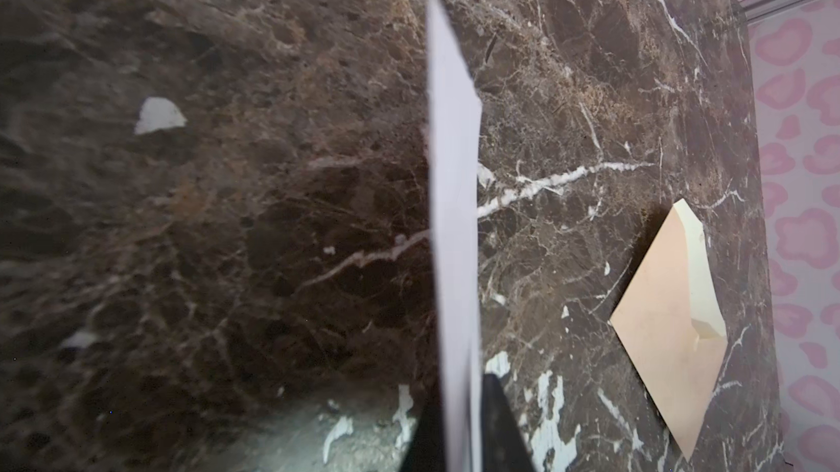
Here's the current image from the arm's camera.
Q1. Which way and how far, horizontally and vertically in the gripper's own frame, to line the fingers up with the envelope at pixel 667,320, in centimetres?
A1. Right by 15.3 cm / down by 10.3 cm.

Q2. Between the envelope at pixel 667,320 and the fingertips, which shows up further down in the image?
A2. The fingertips.

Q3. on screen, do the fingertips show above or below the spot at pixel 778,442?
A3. Above.

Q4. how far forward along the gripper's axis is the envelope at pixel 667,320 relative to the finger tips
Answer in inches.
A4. 5.0 in.

